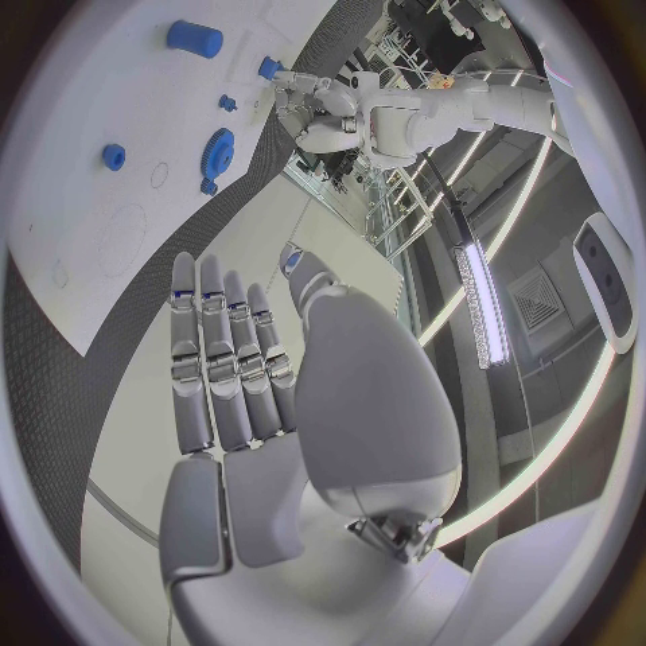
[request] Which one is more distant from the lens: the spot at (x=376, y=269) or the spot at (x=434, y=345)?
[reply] The spot at (x=434, y=345)
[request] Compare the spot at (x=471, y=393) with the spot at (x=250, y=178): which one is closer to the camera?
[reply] The spot at (x=250, y=178)
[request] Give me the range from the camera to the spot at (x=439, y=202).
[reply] About 7.0 feet
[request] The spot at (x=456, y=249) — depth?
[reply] About 1.7 feet
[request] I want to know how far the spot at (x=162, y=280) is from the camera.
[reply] About 0.7 feet
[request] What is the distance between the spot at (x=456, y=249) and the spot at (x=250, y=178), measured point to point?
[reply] About 2.3 feet
